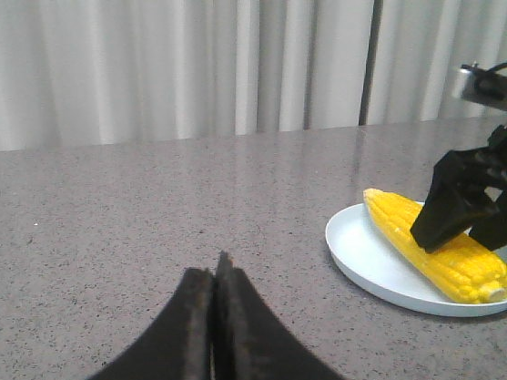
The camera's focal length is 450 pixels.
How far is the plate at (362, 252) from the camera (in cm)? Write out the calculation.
True size ≈ 15.1 cm
Opposite edges: (327, 222), (467, 316)
Size in the image = √((467 - 327)² + (316 - 222)²) = 169 px
Distance = focal length × true size / size in the image = 450 × 15.1 / 169 = 40.2 cm
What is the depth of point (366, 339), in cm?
33.9
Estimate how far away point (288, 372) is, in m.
0.072
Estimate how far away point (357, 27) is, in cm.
78.3
